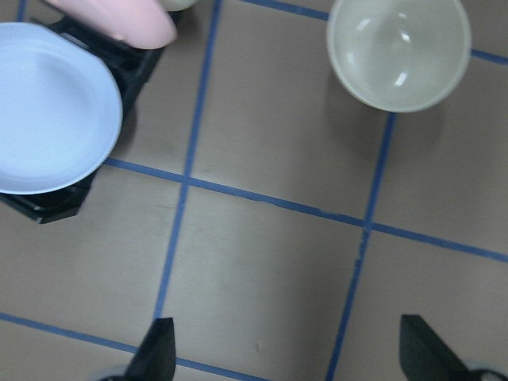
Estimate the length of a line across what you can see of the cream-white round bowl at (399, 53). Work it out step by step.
Actual size ~ 15.4 cm
Edges: (329, 55), (470, 55)
Size in the image = 470 - 329 = 141 px
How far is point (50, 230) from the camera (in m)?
0.480
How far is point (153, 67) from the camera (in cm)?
46.4
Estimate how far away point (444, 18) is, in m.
0.418
